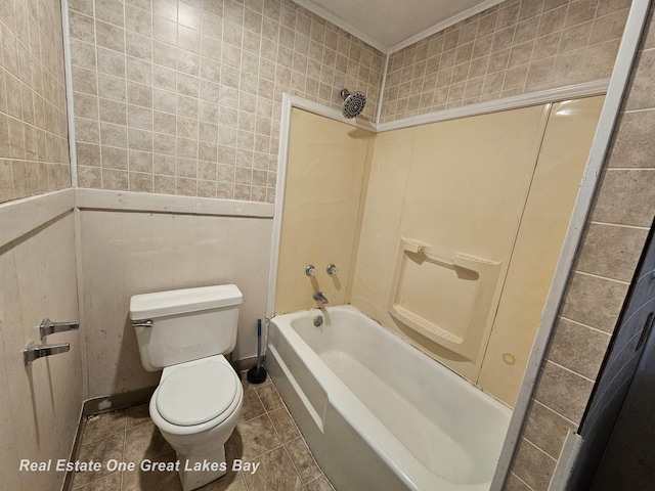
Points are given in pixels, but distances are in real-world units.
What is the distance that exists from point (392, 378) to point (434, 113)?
175 centimetres

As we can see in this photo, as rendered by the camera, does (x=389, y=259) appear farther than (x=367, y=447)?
Yes

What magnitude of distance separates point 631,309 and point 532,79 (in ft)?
3.56

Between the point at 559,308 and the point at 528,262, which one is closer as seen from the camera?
the point at 559,308

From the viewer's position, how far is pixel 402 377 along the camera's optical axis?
5.54 feet

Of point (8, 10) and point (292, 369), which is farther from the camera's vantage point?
point (292, 369)

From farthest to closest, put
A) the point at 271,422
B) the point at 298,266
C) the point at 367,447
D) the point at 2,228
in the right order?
the point at 298,266
the point at 271,422
the point at 367,447
the point at 2,228

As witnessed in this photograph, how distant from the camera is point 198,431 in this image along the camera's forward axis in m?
0.99

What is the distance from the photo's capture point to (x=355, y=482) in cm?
106

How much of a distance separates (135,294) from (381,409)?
5.19ft

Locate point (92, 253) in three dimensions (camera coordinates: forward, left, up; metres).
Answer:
(1.27, 1.17, -0.04)

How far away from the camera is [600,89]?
97 centimetres

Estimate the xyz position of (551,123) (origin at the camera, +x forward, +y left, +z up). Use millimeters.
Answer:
(1100, -966, 529)

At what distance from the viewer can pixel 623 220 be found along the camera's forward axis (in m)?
0.53

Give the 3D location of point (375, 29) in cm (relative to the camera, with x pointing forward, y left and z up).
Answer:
(164, -31, 139)

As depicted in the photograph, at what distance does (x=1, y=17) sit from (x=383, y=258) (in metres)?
1.88

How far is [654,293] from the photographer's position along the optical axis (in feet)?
2.85

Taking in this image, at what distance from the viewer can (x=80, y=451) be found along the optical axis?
123 centimetres

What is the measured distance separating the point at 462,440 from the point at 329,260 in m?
1.33

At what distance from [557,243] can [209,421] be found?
64.1 inches

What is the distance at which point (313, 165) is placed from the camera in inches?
68.6

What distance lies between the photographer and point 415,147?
5.54 feet

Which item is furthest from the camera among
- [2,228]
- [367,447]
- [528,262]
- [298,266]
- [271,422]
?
[298,266]
